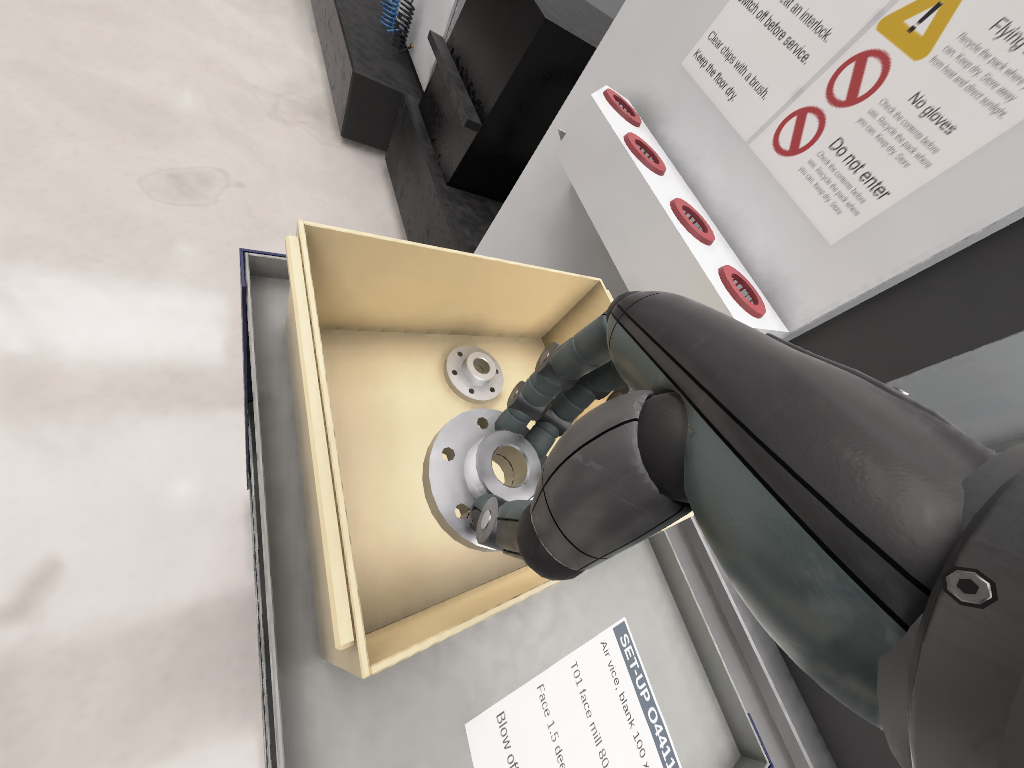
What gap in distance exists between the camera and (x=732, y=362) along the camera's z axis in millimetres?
78

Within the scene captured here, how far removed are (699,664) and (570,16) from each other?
1.772m

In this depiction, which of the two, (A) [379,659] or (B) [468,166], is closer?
(A) [379,659]

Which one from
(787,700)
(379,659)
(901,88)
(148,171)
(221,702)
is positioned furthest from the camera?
(148,171)

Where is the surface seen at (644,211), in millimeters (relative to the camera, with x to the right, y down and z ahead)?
(172, -223, 478)

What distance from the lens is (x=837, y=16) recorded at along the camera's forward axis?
0.432m

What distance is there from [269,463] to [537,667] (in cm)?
30.9

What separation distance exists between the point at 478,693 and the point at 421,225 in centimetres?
160.3

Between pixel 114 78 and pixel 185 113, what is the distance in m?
0.211

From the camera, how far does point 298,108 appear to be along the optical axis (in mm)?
1783

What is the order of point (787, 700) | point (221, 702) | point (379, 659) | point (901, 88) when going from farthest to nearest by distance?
point (221, 702) → point (787, 700) → point (901, 88) → point (379, 659)

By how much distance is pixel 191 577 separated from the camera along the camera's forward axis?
2.758ft

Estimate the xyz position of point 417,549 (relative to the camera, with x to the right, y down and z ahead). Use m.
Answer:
(-0.087, 0.153, 0.341)

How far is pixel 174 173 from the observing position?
1290 mm

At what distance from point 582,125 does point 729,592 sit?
0.727 m

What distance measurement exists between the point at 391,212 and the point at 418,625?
6.198 feet

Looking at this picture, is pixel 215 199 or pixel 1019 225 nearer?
pixel 1019 225

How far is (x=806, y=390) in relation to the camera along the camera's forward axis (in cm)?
6.5

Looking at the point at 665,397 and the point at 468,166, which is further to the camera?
the point at 468,166

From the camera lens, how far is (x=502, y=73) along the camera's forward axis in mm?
1230

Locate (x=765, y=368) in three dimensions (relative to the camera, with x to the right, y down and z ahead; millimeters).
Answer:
(50, -3, 72)

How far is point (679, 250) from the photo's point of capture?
0.442 m

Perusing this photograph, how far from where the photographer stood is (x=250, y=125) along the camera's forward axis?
157.4cm
